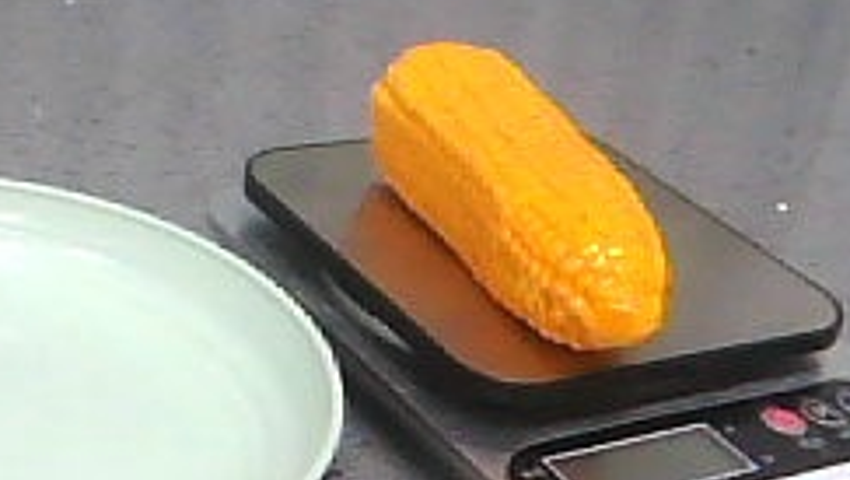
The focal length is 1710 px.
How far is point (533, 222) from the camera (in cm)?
43.3
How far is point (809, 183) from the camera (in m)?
0.661
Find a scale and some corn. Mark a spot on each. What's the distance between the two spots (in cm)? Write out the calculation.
Scale: pixel (711, 446), depth ≈ 43.6 cm
Corn: pixel (487, 159), depth ≈ 45.5 cm
Difference in the image plane ≈ 9.3 cm
Depth difference = 45.5 - 43.6 = 1.9 cm
Straight-line distance = √(difference in the image plane² + depth difference²) = √(9.3² + 1.9²) = 9.5 cm
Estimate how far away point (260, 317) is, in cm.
45.7
